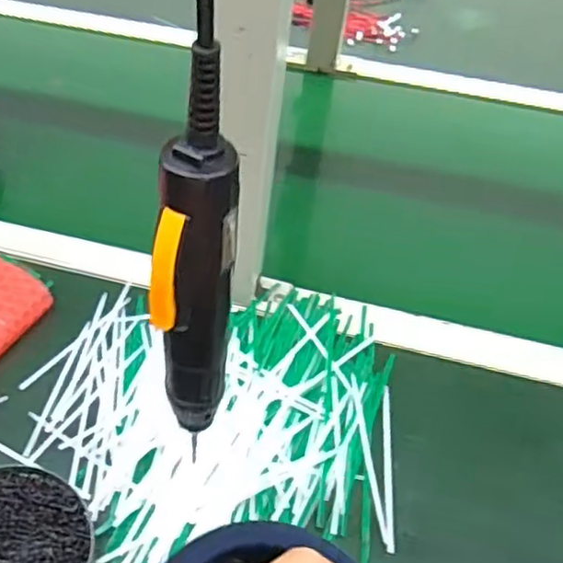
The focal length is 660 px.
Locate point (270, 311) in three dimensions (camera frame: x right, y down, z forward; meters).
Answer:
(-0.012, 0.027, 0.563)

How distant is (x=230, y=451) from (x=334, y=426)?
0.083m

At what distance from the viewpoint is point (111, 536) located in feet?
1.336

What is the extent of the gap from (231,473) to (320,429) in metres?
0.078

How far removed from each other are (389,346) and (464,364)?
0.063 metres

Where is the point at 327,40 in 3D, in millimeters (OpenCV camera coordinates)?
(54, -299, 867)

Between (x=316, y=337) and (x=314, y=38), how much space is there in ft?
1.569

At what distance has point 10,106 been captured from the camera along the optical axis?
70.9 cm

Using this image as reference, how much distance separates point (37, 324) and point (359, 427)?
27.1 centimetres

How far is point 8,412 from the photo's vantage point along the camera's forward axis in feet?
1.539

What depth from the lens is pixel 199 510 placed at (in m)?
0.421

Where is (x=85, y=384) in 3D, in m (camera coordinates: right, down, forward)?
(-0.153, 0.080, 0.494)

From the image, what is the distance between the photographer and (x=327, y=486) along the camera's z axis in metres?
0.454

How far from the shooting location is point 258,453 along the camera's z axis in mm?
458

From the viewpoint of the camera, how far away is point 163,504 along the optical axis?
0.421m

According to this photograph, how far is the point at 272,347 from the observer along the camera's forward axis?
1.747ft

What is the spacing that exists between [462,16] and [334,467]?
812mm

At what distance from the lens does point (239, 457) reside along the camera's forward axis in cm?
45.2
